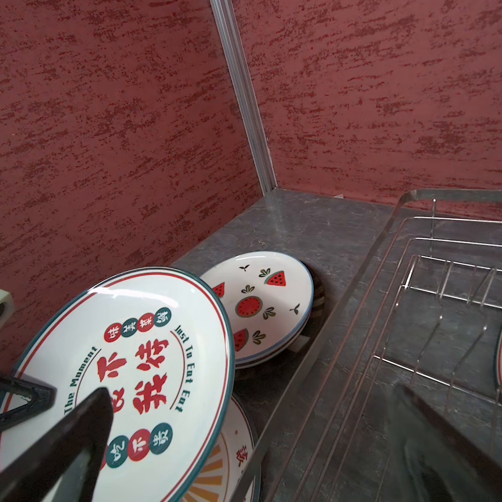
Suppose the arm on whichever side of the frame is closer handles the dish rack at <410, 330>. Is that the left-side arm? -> no
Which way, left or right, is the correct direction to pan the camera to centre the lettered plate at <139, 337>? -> left
